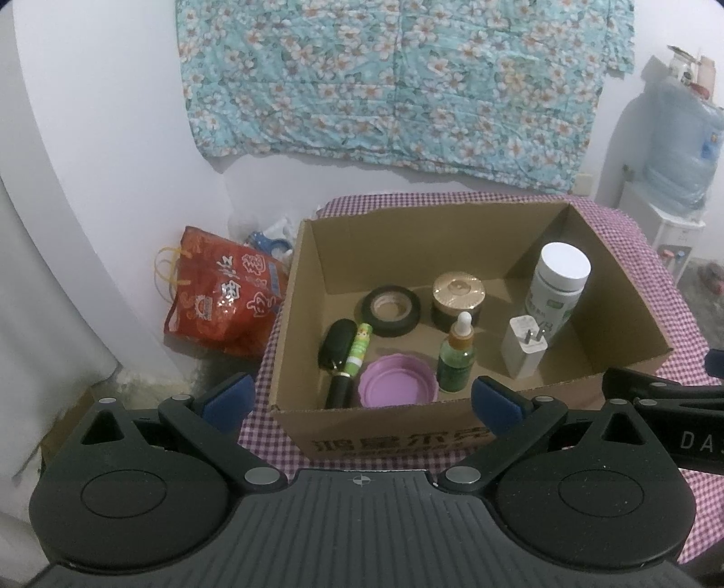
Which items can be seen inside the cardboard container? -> Tape, jar, bottles, charger plug, purple dish, green tube, black object
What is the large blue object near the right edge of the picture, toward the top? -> A large water bottle
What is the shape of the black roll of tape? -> It is shaped like a ring.
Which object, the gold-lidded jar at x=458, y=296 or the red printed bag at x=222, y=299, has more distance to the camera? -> It's the red printed bag.
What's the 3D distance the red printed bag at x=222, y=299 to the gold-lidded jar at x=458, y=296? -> That's roughly 545 millimetres.
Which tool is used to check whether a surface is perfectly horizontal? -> A spirit level
